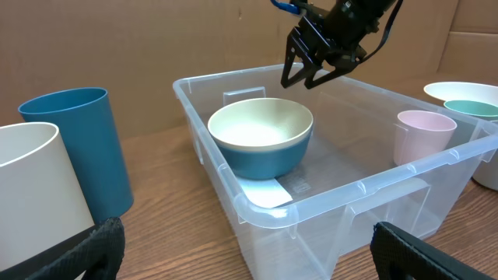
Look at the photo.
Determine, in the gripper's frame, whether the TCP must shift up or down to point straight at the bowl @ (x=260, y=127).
down
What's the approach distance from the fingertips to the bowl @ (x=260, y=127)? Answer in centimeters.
36.9cm
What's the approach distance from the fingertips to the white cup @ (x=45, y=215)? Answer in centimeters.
8.8cm
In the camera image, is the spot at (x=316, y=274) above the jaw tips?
no
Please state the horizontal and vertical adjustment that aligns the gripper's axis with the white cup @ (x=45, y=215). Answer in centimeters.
16.9cm left and 7.4cm down
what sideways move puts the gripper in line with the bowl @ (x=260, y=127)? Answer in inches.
0.7in right
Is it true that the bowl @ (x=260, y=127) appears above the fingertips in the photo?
yes
